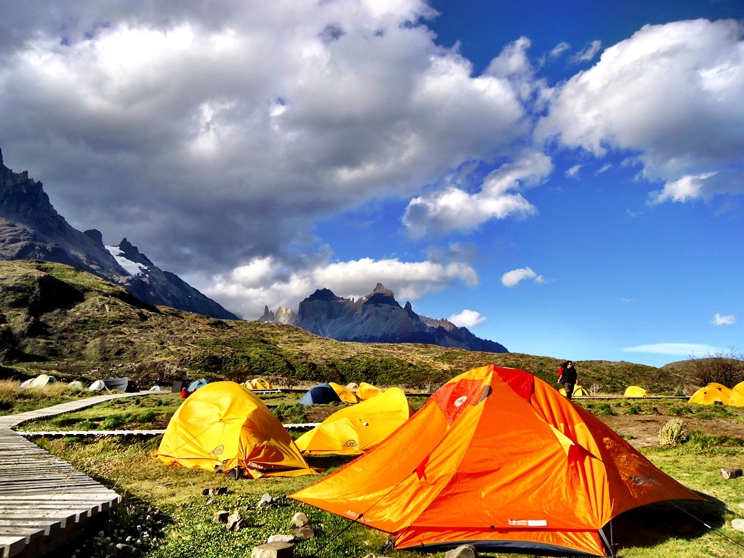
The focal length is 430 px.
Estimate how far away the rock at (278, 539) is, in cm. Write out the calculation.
Opposite edges: (267, 538), (294, 538)
True span ≈ 38.3 cm
Span in pixels = 294 − 267 = 27 px
Depth = focal length × true span / span in pixels = 430 × 38.3 / 27 = 610.0 cm
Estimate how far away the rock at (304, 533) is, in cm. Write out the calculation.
Opposite edges: (291, 534), (314, 530)
True span ≈ 33.6 cm
Span in pixels = √((314 − 291)² + (534 − 530)²) = 23 px
Depth = focal length × true span / span in pixels = 430 × 33.6 / 23 = 628.2 cm
